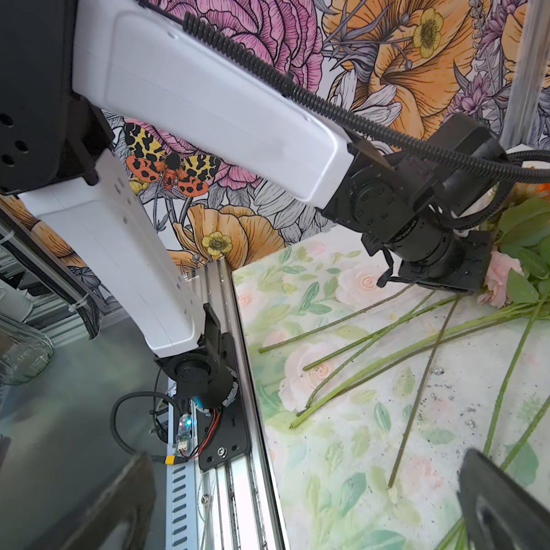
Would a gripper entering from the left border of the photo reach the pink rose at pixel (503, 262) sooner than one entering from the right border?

no

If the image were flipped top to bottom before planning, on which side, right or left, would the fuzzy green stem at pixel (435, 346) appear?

right

